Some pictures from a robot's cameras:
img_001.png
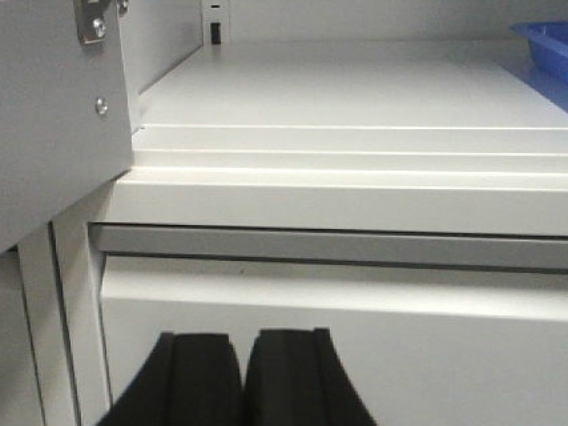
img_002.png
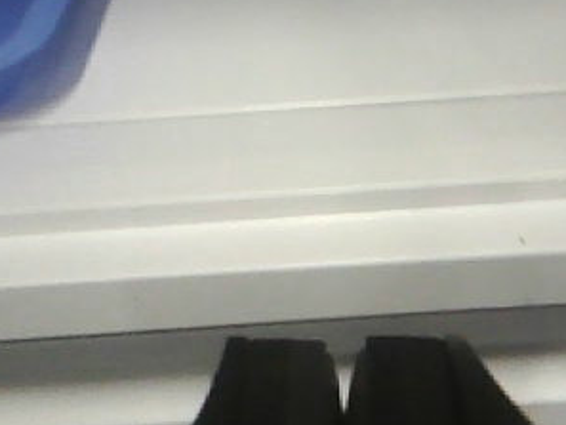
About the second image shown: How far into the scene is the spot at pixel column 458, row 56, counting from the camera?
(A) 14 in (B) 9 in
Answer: (A) 14 in
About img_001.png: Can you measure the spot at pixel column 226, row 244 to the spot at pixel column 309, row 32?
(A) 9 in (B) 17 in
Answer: (B) 17 in
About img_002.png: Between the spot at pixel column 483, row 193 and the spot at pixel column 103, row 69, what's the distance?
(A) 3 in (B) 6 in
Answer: (B) 6 in
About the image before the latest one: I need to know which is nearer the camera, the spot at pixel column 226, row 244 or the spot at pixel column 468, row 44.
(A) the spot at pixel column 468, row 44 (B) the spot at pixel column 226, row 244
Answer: (B) the spot at pixel column 226, row 244
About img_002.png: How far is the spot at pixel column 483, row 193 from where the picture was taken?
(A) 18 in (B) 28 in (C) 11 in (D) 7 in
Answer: (C) 11 in
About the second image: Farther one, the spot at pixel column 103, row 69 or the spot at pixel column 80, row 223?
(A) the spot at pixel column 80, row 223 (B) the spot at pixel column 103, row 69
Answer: (B) the spot at pixel column 103, row 69
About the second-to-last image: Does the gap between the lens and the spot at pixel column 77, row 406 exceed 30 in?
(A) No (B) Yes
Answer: (A) No
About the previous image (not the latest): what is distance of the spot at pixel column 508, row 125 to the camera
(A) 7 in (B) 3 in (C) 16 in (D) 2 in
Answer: (C) 16 in
